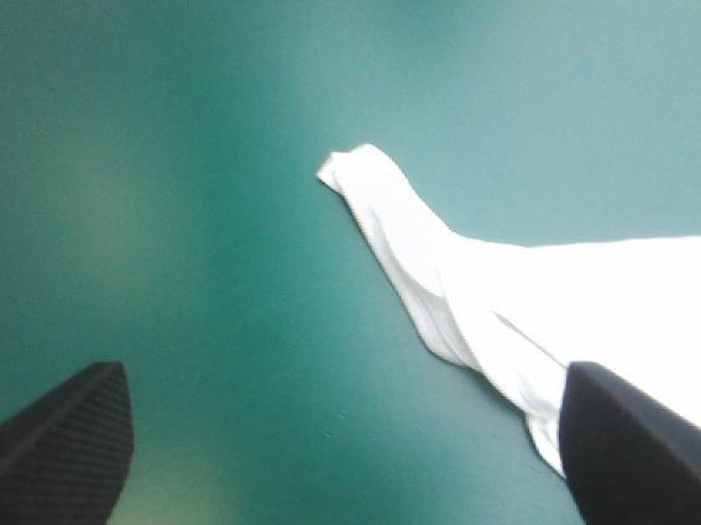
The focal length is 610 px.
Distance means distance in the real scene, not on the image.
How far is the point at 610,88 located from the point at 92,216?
1.191 feet

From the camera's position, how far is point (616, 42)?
423mm

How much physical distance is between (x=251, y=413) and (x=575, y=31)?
1.111 ft

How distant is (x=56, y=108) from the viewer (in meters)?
0.451

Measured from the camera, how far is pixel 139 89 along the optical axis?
1.476 feet

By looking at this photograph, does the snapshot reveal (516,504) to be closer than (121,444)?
No

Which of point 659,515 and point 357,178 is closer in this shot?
point 659,515

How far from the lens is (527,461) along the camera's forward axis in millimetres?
353

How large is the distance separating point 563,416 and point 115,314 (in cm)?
33.9

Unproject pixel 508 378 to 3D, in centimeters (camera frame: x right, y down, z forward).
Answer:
(9.0, 6.6, 35.2)

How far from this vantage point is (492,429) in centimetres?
35.9

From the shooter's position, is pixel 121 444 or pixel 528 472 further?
pixel 528 472

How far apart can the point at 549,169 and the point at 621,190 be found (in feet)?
0.149

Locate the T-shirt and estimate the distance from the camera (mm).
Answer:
(571, 299), 367 mm

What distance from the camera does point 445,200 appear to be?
1.317 ft

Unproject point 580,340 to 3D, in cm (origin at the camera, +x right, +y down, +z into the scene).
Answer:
(13.4, 4.5, 36.3)

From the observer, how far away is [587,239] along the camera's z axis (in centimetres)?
38.5

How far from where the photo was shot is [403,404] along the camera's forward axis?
0.367 meters
